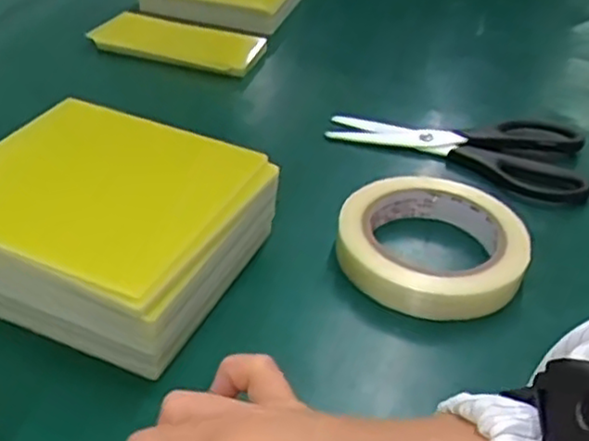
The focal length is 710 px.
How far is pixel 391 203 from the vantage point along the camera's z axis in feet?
1.47

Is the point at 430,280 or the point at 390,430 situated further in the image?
the point at 430,280

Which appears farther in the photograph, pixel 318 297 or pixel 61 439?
pixel 318 297

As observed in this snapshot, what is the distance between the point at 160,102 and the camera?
540mm

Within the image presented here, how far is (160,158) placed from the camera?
1.387 feet

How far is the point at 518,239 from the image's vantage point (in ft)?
1.35

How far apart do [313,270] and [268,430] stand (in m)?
0.18

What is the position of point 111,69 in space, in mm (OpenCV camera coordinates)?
(-150, -123, 577)

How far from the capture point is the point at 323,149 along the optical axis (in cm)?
52.5

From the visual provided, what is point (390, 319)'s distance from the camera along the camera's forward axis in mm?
393

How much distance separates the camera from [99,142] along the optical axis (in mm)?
429

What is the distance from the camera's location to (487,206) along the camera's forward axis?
0.44m

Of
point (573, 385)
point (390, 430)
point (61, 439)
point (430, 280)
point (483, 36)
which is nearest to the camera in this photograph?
point (573, 385)

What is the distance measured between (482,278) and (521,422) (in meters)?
0.14

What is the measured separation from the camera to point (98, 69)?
579mm

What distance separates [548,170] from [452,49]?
0.25 metres

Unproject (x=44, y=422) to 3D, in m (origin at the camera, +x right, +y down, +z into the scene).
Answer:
(-0.115, 0.093, 0.323)

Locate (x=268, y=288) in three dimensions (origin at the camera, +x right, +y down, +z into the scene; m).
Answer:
(-0.015, 0.039, 0.401)

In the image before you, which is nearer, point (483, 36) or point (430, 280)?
point (430, 280)

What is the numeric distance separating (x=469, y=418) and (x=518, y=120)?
0.35 m

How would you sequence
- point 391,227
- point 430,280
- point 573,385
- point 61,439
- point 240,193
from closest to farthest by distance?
point 573,385
point 61,439
point 430,280
point 240,193
point 391,227

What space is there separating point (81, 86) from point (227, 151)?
0.22 m

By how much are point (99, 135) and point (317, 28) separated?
467mm
